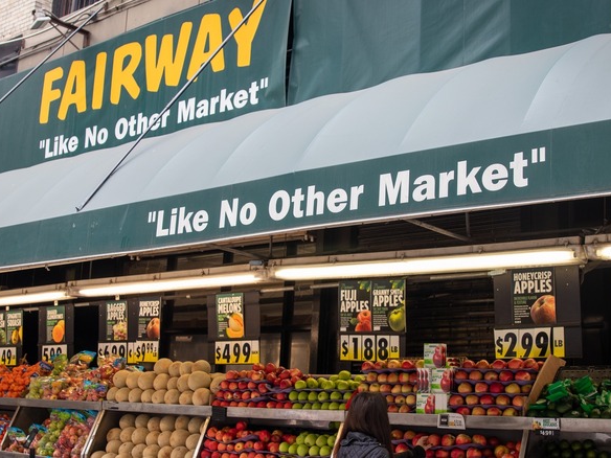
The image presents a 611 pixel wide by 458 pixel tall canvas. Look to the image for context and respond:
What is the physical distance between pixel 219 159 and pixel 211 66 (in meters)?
2.14

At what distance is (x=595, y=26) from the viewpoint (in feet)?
20.6

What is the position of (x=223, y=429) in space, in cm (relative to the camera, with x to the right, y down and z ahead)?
(-81, 197, 804)

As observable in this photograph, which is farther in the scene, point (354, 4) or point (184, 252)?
point (184, 252)

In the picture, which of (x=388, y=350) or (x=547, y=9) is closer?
(x=547, y=9)

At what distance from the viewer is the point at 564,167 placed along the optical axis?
16.4ft

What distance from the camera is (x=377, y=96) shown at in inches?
279

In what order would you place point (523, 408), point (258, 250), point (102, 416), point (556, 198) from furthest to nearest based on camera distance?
point (258, 250) > point (102, 416) > point (523, 408) > point (556, 198)

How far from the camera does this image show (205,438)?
319 inches

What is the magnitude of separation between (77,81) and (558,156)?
782 centimetres

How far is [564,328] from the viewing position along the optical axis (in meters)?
6.73

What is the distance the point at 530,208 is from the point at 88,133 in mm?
5789

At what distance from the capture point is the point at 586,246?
6.08 m

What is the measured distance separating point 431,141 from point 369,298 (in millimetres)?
2473

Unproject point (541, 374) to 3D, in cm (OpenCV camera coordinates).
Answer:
(180, 111, 617)

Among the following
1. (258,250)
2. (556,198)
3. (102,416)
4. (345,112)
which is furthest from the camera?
(258,250)

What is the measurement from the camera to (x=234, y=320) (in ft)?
29.9

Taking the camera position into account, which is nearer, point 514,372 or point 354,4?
point 514,372

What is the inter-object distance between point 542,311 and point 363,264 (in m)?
1.63

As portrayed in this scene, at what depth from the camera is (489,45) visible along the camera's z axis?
22.5 ft

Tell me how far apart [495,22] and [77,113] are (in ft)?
20.2

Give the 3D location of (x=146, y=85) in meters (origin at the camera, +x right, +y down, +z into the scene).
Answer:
(-1.95, -1.77, 10.09)

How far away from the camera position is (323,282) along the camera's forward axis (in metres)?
9.91
